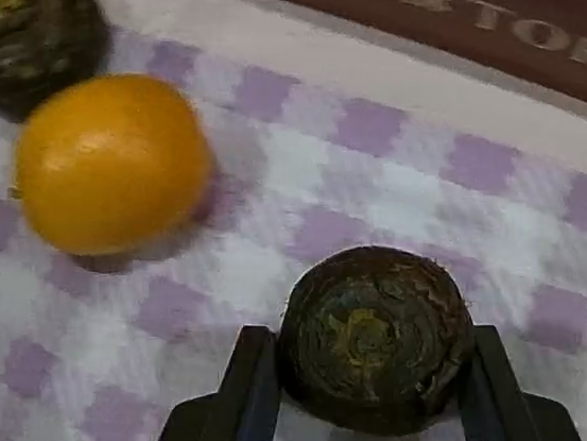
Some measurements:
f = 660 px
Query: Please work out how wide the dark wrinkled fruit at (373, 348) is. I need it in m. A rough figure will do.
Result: 0.03 m
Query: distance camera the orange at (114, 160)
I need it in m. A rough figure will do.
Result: Roughly 0.12 m from the viewpoint.
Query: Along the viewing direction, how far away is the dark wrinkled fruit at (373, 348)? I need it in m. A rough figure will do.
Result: Estimated at 0.11 m.
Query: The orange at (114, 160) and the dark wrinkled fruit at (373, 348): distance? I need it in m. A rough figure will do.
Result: They're about 0.06 m apart.
